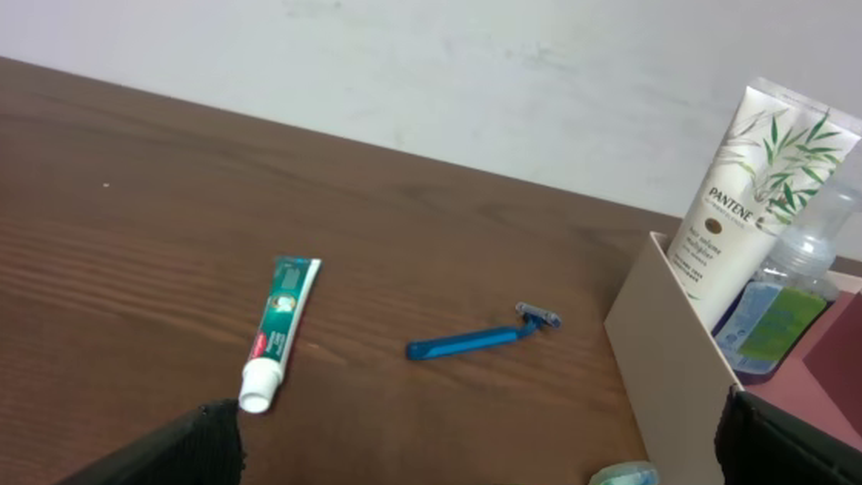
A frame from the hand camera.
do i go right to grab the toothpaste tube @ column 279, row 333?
No.
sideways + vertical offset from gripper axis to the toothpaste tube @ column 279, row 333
11.2 cm left, 10.4 cm down.
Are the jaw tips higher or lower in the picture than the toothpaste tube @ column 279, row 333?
Lower.
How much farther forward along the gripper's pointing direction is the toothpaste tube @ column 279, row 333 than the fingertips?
17.0 cm forward.
